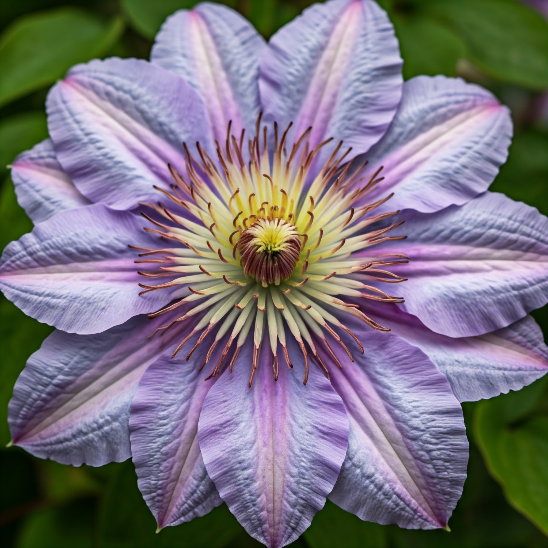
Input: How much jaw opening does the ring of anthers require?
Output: 68 mm
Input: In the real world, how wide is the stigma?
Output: 16 mm
